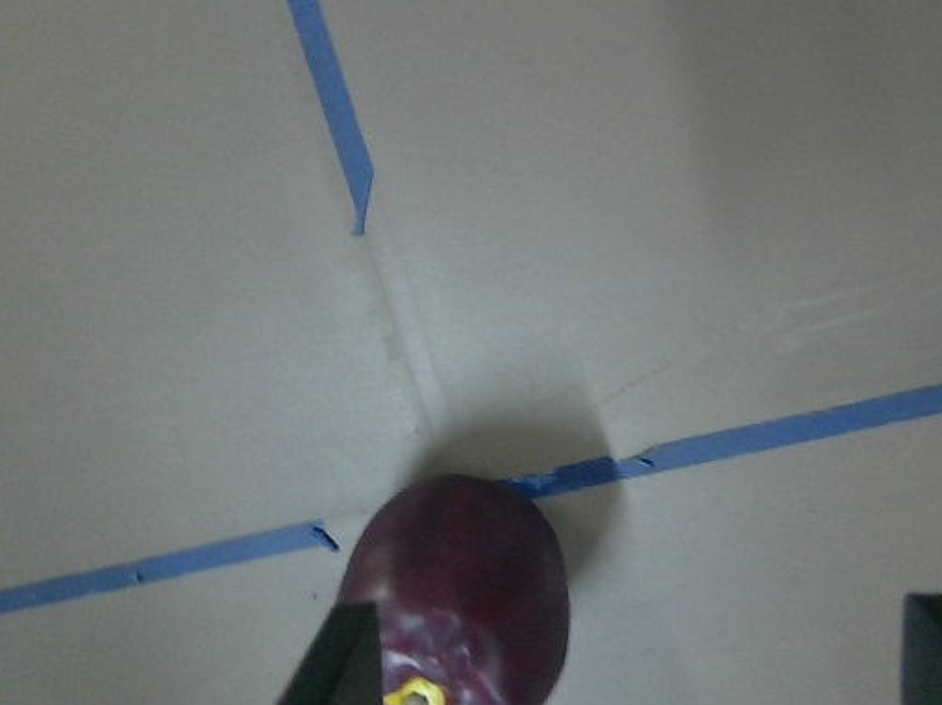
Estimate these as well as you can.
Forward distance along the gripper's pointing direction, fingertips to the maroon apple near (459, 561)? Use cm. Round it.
Around 9 centimetres.
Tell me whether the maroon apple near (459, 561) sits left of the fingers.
Yes.
